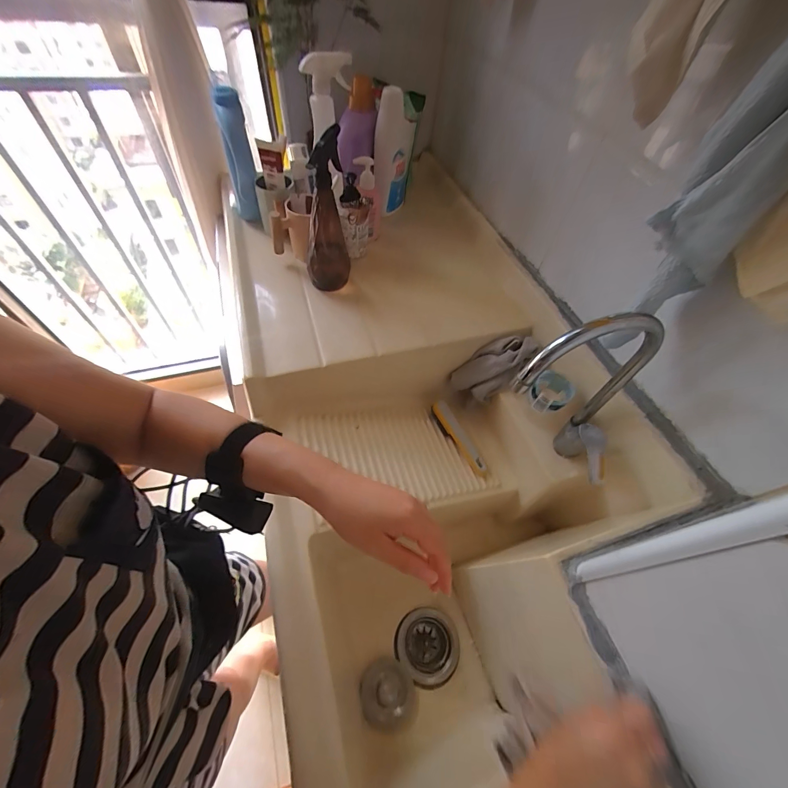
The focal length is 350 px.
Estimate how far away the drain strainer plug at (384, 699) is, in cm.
55.7
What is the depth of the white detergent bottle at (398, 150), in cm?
78.7
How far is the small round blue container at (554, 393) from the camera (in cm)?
60.4
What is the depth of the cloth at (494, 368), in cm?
68.0
